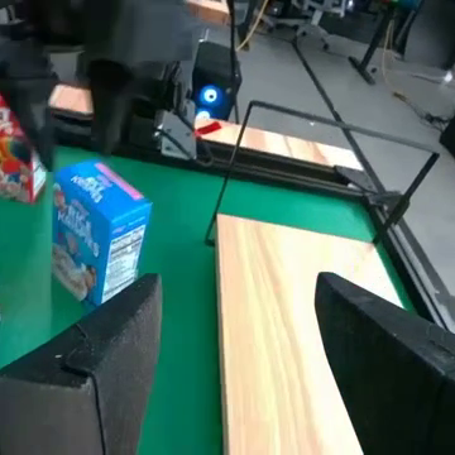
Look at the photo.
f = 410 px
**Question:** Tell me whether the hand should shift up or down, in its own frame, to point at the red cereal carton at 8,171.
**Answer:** down

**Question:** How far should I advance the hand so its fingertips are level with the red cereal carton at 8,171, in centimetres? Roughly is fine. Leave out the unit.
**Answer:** 33

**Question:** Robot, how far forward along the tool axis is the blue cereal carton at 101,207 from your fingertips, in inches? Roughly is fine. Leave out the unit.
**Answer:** 8

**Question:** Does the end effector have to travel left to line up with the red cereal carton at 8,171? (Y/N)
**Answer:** Y.

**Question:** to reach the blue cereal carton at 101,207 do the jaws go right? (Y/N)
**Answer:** N.

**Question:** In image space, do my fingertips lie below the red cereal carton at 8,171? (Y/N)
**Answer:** Y.

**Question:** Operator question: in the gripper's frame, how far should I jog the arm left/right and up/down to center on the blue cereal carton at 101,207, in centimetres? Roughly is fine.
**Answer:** left by 9 / down by 4

